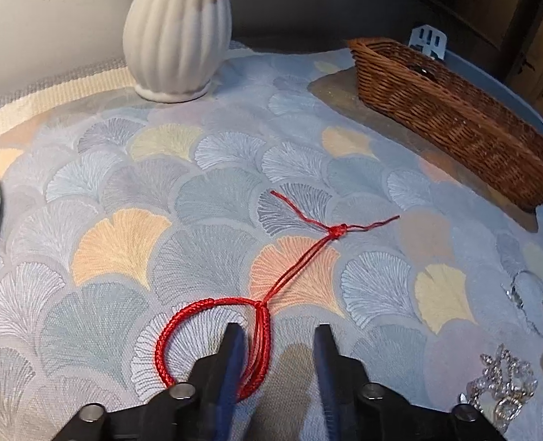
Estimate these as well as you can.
Question: Which of the surface at (528,373) or the surface at (524,213) is the shorter distance from the camera?
Answer: Looks like the surface at (528,373).

Question: How far does the surface at (150,95) lie from the point of view of this shot? Roughly is fine.
Answer: Approximately 0.24 metres.

Question: What is the distance between the camera and the surface at (313,196)? Roughly is fine.
Answer: Approximately 0.20 metres.

Question: For this image, determine the depth of the surface at (495,106). Roughly is fine.
Answer: Roughly 0.33 metres.

Question: Estimate how far the surface at (150,95) lies from the surface at (524,213) in the physical scene. Roughly is fine.
Answer: Looks like 0.39 metres.

